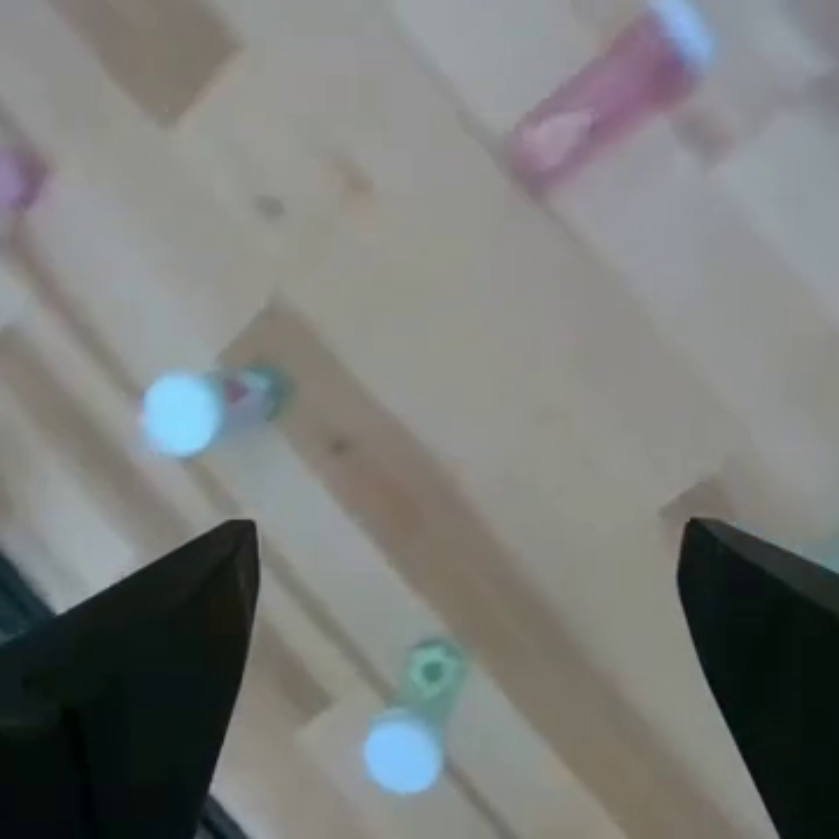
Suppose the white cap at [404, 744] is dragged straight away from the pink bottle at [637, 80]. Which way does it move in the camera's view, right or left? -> Left
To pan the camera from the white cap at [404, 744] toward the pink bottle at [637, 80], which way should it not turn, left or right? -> Left
